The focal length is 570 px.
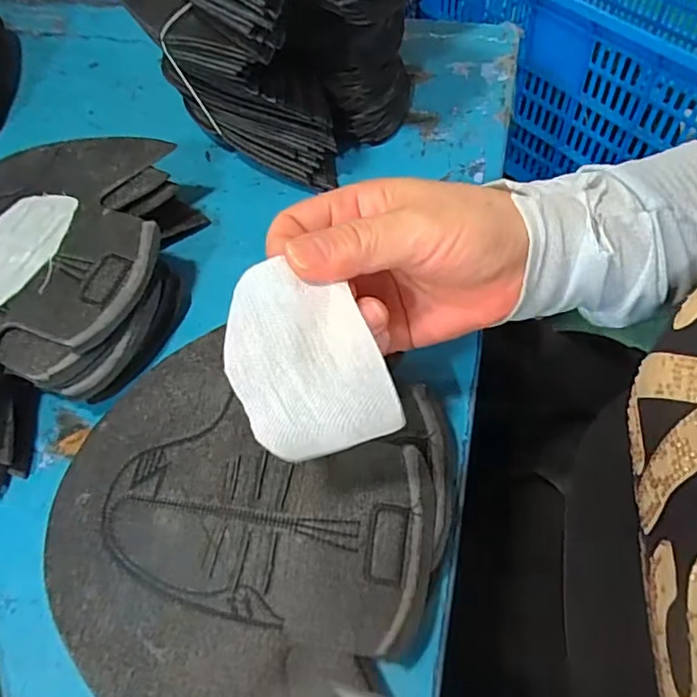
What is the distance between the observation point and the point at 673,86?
2.237 feet

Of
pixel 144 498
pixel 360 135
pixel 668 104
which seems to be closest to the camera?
pixel 144 498

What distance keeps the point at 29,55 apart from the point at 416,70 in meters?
0.364

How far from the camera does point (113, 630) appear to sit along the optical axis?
25.6 centimetres

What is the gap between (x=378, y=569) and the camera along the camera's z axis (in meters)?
0.258

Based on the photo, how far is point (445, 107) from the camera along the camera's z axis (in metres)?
0.448

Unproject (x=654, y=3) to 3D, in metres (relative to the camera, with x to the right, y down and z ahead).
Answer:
(0.592, -0.666, 1.043)

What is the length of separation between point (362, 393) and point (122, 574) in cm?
14.6

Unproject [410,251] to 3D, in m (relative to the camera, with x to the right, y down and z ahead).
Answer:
(0.024, -0.038, 0.217)

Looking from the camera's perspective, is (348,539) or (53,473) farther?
(53,473)

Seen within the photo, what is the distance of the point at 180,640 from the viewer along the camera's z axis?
25.1 cm

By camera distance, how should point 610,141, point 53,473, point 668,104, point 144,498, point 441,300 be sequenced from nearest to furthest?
point 441,300 → point 144,498 → point 53,473 → point 668,104 → point 610,141

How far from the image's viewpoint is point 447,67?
473mm

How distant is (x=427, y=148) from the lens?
1.401 feet

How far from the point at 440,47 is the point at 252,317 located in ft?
1.276

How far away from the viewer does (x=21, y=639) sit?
28.7 centimetres

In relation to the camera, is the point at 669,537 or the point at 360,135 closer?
the point at 669,537

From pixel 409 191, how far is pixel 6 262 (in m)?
0.248

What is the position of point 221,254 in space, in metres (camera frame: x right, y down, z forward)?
(-0.087, -0.065, 0.390)

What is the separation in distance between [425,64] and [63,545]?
441 mm

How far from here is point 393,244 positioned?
215 millimetres
